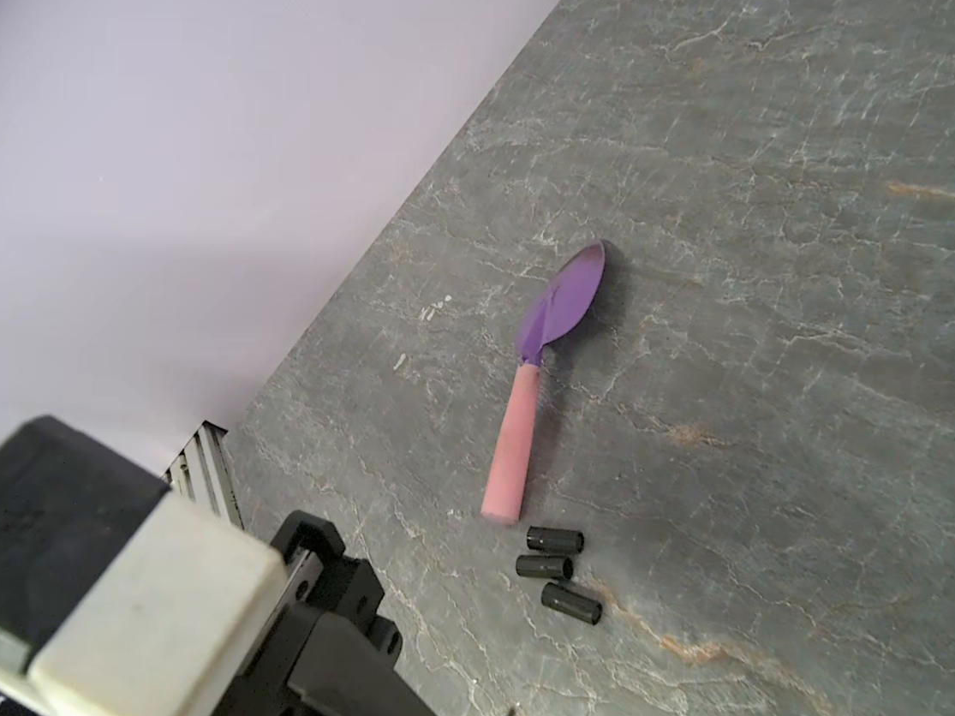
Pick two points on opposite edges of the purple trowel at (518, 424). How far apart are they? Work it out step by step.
Real size ≈ 19.2 cm
Opposite edges: (486, 517), (578, 253)
Size in pixels = √((578 - 486)² + (517 - 253)²) = 280 px
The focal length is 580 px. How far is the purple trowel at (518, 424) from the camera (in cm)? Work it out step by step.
Distance from the camera = focal length · real size / size in pixels = 580 · 19.2 / 280 = 39.8 cm
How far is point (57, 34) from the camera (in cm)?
45.2
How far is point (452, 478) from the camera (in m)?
0.433
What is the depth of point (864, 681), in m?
0.249
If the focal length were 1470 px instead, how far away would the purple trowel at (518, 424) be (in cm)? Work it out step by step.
Distance from the camera = focal length · real size / size in pixels = 1470 · 19.2 / 280 = 100.8 cm
